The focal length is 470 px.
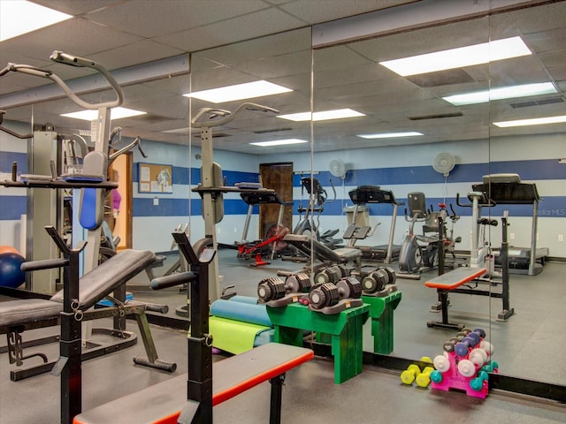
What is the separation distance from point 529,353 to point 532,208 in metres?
1.13

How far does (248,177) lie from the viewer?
514cm

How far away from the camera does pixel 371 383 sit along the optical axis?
3119mm

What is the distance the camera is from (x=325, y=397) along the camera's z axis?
289 cm

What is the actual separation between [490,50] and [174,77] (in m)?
2.97

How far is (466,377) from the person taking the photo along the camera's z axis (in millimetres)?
2904

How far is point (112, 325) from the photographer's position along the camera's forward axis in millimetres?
4660

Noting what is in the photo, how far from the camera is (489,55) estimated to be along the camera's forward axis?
3.24 metres

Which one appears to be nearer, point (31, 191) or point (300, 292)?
point (300, 292)

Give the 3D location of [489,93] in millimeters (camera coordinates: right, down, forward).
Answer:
(1416, -816, 3232)

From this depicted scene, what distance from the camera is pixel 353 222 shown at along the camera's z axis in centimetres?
469

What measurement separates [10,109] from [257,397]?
18.8 feet

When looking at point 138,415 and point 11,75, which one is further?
point 11,75

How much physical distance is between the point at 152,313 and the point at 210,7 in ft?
9.75

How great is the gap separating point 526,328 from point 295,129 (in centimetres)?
286

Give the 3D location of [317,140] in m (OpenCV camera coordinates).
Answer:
(0.31, -0.65, 4.24)

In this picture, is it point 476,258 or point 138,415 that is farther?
point 476,258

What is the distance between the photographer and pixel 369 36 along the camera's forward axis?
356cm

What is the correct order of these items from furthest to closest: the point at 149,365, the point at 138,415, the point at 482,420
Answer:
the point at 149,365, the point at 482,420, the point at 138,415

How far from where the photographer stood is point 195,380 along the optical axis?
1502mm

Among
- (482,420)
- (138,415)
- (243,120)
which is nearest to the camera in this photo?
(138,415)

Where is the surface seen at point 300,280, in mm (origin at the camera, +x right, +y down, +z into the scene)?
(135, 536, 3684)

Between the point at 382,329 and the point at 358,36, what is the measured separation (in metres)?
2.22
